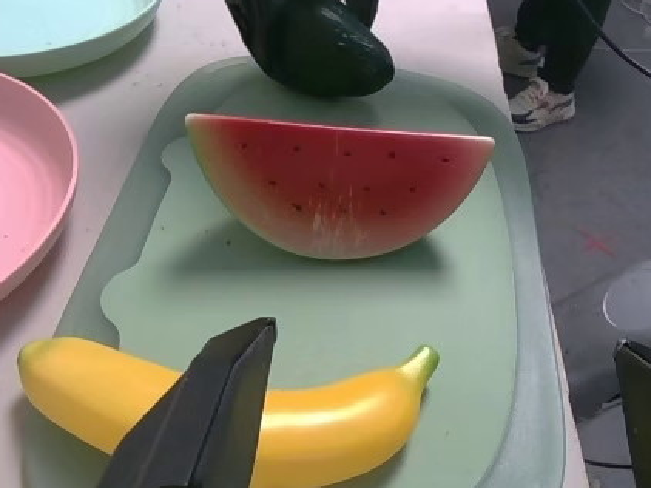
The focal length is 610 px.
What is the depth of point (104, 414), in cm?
20.6
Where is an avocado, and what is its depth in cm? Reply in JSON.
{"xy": [321, 53], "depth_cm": 35.2}
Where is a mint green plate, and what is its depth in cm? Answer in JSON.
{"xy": [176, 274], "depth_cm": 28.2}
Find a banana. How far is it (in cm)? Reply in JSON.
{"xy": [327, 433], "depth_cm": 20.9}
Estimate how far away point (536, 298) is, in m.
0.302
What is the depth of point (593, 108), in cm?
195.0
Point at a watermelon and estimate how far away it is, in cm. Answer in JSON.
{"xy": [324, 192], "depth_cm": 26.7}
